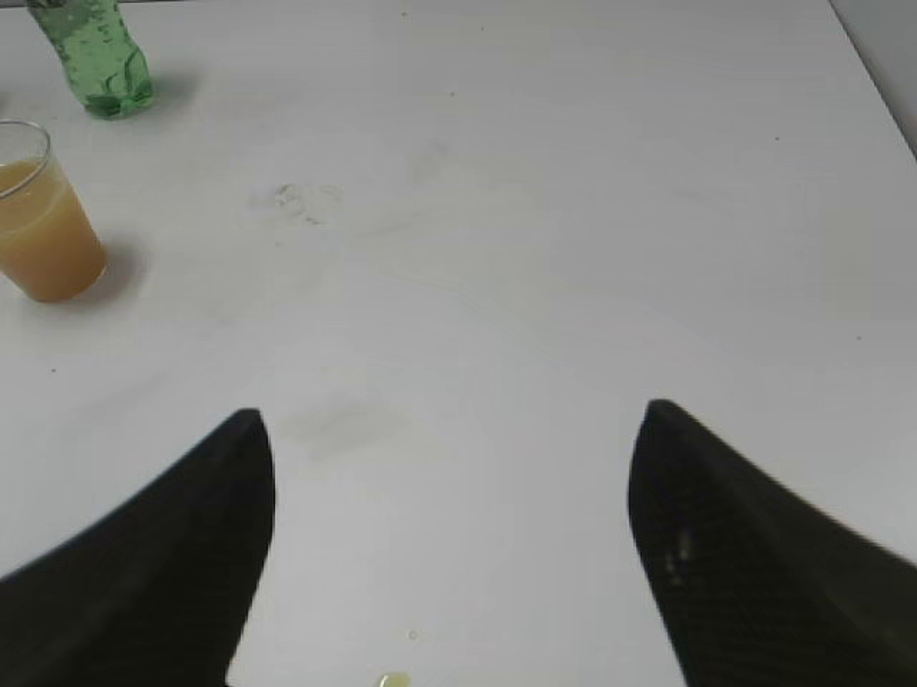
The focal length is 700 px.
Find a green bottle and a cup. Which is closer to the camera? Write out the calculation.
Green bottle: at (103, 60), depth ≈ 52.5 cm
Cup: at (52, 254), depth ≈ 41.1 cm
Depths: 41.1 < 52.5
Answer: cup
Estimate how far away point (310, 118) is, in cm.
54.2
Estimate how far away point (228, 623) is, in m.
0.099
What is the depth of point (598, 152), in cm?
50.3
